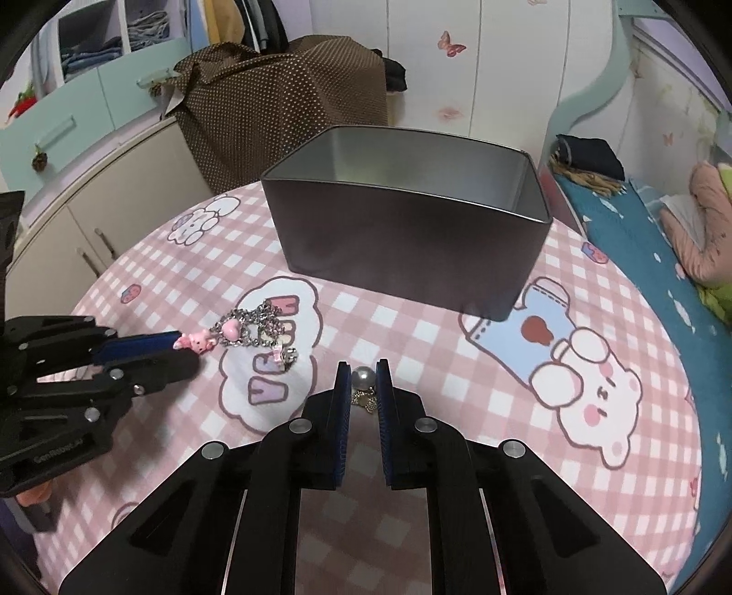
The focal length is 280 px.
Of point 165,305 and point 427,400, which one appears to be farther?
point 165,305

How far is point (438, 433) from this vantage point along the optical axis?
0.074 m

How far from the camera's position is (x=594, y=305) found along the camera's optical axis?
0.149 meters

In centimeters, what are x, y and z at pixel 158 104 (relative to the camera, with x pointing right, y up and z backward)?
(-64.8, 63.8, -54.8)

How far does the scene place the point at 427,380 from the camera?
131 millimetres

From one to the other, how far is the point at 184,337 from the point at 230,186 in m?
0.876

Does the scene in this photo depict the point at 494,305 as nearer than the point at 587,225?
Yes

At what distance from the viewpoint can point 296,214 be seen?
0.465 ft

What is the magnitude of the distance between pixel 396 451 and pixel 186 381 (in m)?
0.127

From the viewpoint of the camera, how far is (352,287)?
17.1cm

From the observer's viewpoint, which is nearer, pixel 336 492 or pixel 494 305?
pixel 336 492

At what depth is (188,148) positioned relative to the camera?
0.693 meters

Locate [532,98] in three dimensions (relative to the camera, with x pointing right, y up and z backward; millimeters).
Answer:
(780, 941, -853)

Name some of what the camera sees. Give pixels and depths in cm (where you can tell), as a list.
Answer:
- open grey metal tin (403, 247): 13.5 cm
- brown dotted bag (284, 105): 51.6 cm
- pearl earring (364, 379): 13.1 cm
- pink bear charm (196, 342): 14.8 cm
- teal sheet (641, 229)
- cabinet (92, 206)

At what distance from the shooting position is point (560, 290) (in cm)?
16.0

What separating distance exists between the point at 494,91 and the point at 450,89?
0.675 ft

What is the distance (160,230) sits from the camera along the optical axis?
0.796 feet

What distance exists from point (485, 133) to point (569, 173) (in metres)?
0.462
